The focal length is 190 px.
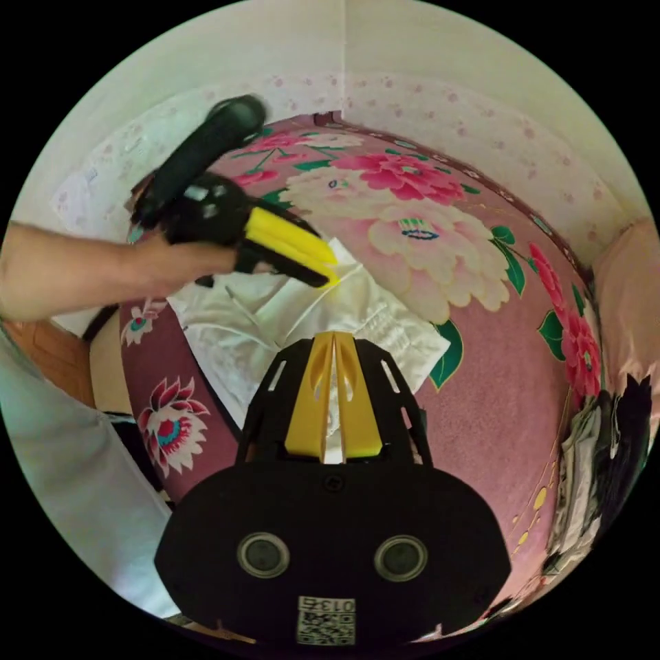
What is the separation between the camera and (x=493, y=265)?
42.0 cm

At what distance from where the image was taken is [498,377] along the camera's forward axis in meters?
0.293

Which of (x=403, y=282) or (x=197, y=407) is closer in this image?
(x=197, y=407)

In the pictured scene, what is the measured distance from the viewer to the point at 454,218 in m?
0.506

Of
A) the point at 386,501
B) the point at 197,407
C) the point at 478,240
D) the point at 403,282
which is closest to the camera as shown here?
the point at 386,501

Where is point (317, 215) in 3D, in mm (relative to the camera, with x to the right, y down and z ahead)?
(-39, -329, 464)

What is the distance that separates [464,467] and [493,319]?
315 mm

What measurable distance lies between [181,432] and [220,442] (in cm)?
8.3

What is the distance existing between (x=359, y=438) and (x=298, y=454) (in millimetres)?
22

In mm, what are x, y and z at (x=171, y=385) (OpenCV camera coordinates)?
(-295, 88, 276)

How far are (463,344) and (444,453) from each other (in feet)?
0.655

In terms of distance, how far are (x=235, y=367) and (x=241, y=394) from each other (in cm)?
4.4

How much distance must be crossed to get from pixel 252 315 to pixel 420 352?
0.278 metres

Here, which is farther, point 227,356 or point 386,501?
point 227,356

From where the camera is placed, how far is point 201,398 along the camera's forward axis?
27.0 cm

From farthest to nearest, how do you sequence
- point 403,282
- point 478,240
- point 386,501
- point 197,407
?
1. point 478,240
2. point 403,282
3. point 197,407
4. point 386,501

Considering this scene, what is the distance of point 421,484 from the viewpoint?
0.043 m

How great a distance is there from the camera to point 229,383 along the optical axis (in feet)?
0.889

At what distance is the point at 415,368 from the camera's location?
282 millimetres

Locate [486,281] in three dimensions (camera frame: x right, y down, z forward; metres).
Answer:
(0.395, -0.143, 0.391)

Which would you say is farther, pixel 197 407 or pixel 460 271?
pixel 460 271

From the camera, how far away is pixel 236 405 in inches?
10.31

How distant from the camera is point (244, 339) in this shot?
0.941 ft
